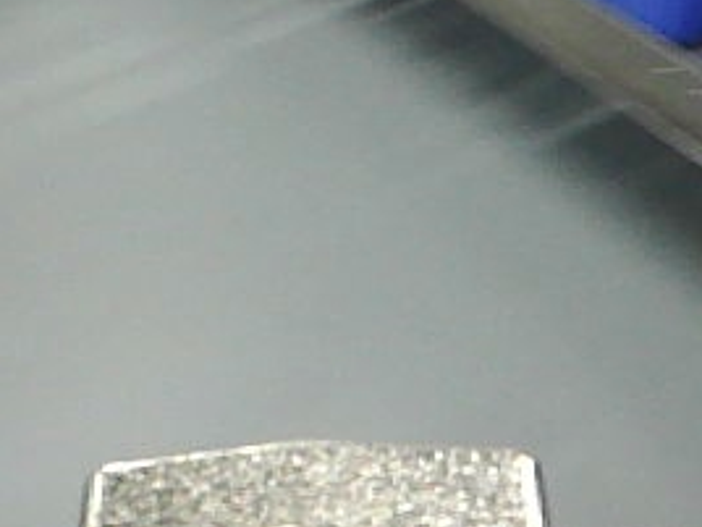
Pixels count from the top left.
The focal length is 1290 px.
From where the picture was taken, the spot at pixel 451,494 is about 0.2 m away.
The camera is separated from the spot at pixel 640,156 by 1.9 m.
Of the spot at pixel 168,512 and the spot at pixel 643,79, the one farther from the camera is the spot at pixel 643,79.
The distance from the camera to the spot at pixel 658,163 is 1.9 m.
